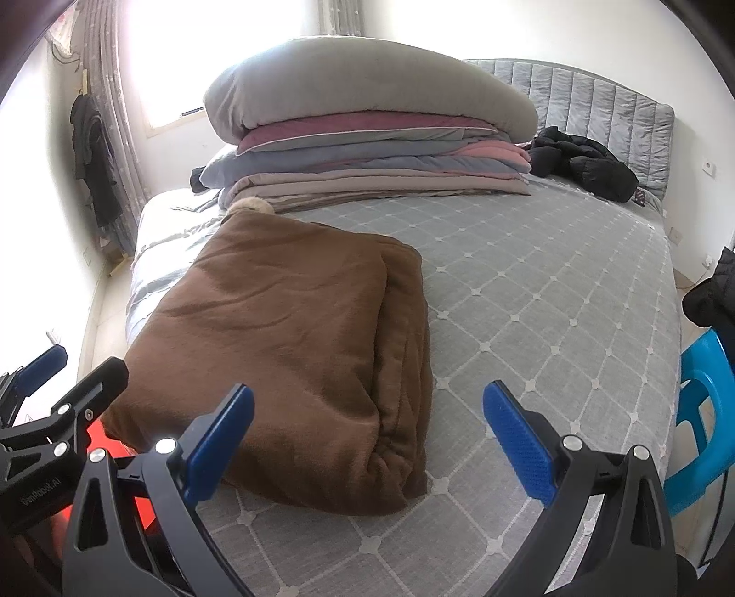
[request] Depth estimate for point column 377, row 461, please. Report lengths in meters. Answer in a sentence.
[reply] From the lens, point column 377, row 461 is about 0.140 metres away.
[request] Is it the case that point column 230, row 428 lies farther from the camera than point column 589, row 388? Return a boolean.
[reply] false
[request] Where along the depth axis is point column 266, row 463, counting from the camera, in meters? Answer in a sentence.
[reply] The image puts point column 266, row 463 at a depth of 0.131 metres.
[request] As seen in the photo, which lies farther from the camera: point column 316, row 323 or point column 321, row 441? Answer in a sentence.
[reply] Of point column 316, row 323 and point column 321, row 441, the more distant from the viewpoint is point column 316, row 323.
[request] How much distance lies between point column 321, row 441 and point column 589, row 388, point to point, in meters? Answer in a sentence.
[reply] Going straight from point column 321, row 441 to point column 589, row 388 covers 0.305 metres.
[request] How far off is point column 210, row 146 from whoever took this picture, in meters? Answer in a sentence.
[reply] Point column 210, row 146 has a depth from the camera of 1.846 metres.
